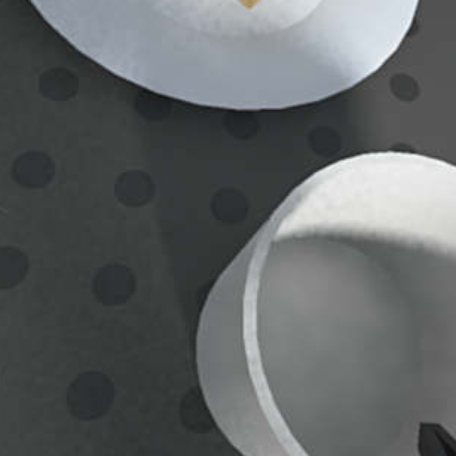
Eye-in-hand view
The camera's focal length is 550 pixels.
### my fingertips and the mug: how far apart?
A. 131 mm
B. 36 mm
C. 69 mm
A

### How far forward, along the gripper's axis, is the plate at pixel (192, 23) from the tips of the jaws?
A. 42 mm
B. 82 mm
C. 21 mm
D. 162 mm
D

